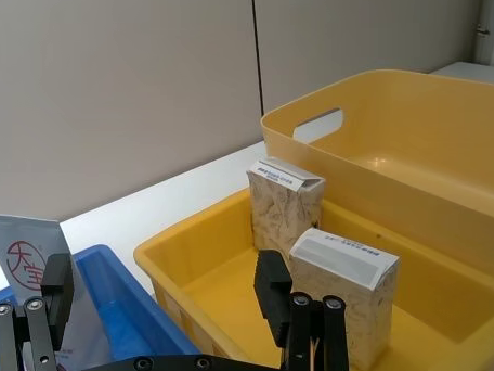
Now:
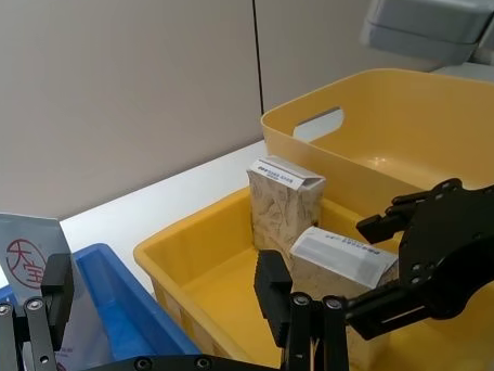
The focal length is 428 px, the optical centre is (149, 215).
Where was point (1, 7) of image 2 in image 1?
[1, 8]
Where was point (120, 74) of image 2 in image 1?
[120, 75]
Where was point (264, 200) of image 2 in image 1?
[264, 201]
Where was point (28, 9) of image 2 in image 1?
[28, 10]
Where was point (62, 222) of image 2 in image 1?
[62, 224]
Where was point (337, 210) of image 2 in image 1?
[337, 212]
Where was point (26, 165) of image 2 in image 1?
[26, 166]
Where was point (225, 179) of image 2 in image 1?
[225, 180]
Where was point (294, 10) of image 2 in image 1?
[293, 11]
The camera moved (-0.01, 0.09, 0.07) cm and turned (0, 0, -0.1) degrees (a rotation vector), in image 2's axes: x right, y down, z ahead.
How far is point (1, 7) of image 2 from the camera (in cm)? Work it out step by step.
In image 1: (1, 8)
Lens distortion: small
Without the rotation = (1, 8) rotated by (0, 0, 0.1) degrees = (1, 8)
Parallax in y = 8 − 7 = 1 px, too small to triangulate
Depth by eye ≈ 43.2 cm
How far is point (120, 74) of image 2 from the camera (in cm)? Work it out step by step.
In image 1: (120, 75)
Lens distortion: small
Without the rotation = (120, 75) rotated by (0, 0, 0.1) degrees = (120, 75)
Parallax in y = 75 − 74 = 1 px, too small to triangulate
Depth by eye ≈ 52.5 cm
